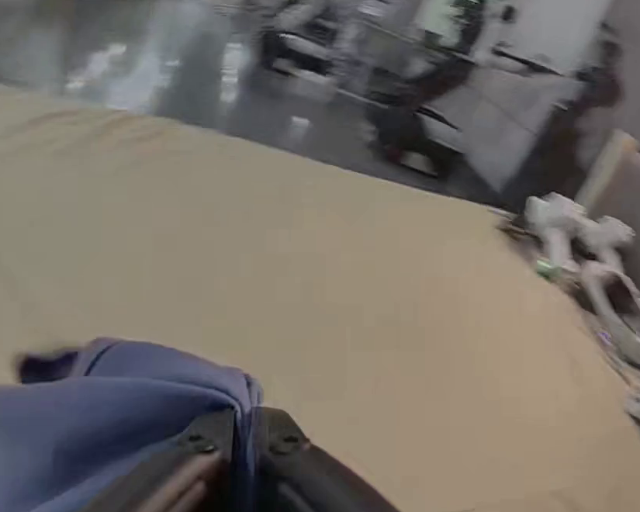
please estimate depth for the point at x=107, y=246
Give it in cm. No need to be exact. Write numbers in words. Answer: Fifty-one centimetres.
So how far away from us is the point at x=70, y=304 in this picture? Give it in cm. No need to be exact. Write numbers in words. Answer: Forty-one centimetres.
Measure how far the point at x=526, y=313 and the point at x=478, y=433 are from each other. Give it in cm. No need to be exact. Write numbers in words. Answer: Thirty-nine centimetres.
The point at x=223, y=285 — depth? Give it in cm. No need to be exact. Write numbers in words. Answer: Fifty-four centimetres.
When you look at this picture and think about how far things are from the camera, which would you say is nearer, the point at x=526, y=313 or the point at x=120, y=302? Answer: The point at x=120, y=302.
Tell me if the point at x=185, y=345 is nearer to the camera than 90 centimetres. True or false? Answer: True.
